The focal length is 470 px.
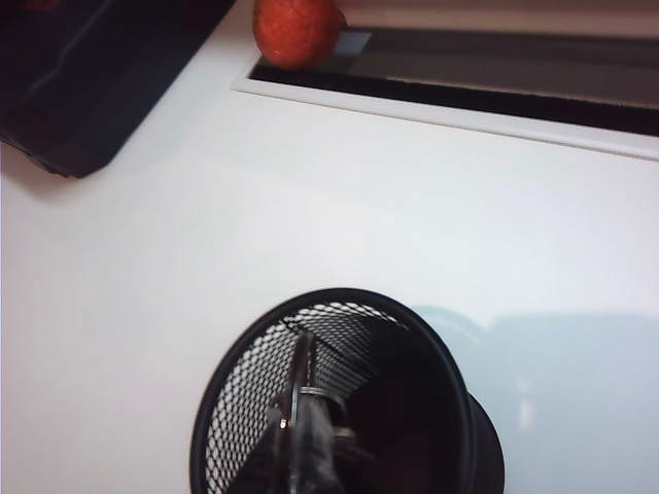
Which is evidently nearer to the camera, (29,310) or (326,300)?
(326,300)

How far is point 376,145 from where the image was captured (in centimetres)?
32.2

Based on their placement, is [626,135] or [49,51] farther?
[49,51]

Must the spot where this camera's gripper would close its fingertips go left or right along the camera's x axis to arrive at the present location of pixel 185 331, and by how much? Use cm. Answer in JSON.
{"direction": "left", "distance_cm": 9.1}

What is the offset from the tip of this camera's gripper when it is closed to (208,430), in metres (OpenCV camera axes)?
(-0.034, 0.025, 0.061)

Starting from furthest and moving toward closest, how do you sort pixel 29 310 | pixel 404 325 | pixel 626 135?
1. pixel 29 310
2. pixel 626 135
3. pixel 404 325

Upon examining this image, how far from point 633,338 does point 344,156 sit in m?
0.20

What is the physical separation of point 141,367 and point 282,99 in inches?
9.28

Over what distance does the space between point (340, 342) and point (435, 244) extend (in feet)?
0.33

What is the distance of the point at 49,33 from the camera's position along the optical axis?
0.43 m

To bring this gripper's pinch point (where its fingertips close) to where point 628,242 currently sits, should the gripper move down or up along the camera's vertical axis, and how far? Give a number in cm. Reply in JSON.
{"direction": "up", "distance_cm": 3.9}

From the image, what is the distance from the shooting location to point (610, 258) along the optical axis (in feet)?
0.73

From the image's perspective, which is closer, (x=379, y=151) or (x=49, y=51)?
(x=379, y=151)

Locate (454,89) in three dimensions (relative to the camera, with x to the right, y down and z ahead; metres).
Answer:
(0.080, -0.106, 0.317)

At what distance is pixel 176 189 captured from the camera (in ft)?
1.30

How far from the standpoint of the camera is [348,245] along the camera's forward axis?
29.1 centimetres

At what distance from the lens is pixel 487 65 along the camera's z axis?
31.5 cm

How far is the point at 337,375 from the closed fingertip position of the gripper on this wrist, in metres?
0.12

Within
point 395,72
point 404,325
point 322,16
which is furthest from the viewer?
point 322,16

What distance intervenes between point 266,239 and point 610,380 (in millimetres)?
215

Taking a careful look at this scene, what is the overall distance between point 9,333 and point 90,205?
0.13 metres

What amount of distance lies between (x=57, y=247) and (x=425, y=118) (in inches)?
13.67

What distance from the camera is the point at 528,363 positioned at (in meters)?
0.21

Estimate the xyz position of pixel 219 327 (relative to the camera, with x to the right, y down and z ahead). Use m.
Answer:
(-0.075, 0.053, 0.304)

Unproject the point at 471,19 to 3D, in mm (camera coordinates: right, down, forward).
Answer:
(99, -165, 343)

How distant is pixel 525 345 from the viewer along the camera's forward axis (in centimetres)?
22.0

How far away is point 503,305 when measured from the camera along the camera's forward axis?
0.23m
